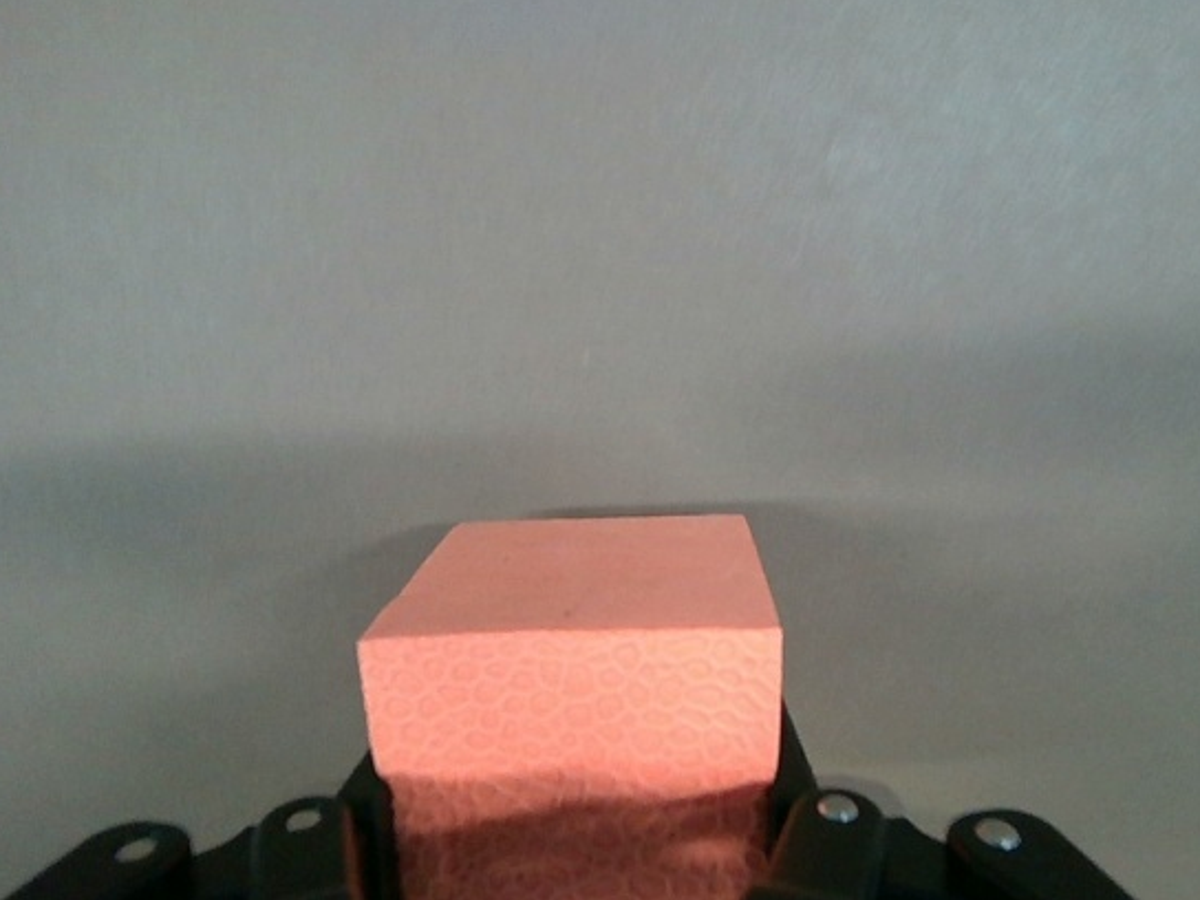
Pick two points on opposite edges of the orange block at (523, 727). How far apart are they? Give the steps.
Physical size ≈ 5.8 cm
Opposite edges: (369, 727), (777, 727)
Size in the image = 777 − 369 = 408 px
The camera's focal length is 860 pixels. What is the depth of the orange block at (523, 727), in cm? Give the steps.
Depth = focal length × physical size / size in the image = 860 × 5.8 / 408 = 12.2 cm
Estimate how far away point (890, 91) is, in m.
0.194
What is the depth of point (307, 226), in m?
0.193
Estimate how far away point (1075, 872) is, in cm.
9.9
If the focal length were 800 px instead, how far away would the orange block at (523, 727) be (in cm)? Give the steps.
Depth = focal length × physical size / size in the image = 800 × 5.8 / 408 = 11.4 cm
